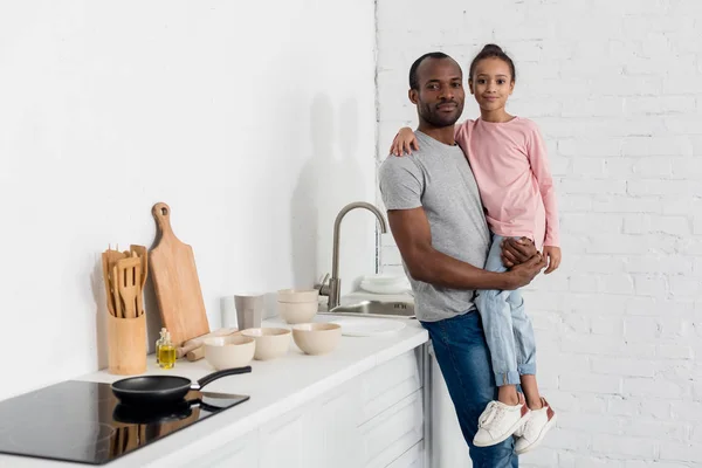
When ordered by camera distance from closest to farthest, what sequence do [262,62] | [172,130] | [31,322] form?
[31,322] → [172,130] → [262,62]

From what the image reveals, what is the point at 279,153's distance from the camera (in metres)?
2.99

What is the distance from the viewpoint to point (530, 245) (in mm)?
2621

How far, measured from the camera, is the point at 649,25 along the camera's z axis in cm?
339

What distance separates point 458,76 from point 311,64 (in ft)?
2.33

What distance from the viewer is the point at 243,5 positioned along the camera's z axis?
2.75m

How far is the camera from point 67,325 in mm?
2014

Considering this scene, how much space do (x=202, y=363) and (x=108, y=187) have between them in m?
0.51

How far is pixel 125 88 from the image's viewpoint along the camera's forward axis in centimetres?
220

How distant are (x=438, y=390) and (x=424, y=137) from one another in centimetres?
90

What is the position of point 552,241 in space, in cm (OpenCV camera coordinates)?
(64, 2, 276)

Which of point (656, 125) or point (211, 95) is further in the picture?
point (656, 125)

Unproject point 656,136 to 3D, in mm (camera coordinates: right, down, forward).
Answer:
(1202, -384, 3402)

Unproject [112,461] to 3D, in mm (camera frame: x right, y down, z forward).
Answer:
(-407, 389, 1481)

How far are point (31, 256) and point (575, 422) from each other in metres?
2.45

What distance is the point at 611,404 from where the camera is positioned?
3.52 m

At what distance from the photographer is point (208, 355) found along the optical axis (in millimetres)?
2094

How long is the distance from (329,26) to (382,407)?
1557 millimetres

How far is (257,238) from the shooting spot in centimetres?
286

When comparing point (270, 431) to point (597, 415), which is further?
point (597, 415)

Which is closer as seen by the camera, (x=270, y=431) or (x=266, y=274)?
(x=270, y=431)

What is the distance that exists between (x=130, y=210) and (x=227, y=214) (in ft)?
1.56

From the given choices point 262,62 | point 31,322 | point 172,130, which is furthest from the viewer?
point 262,62
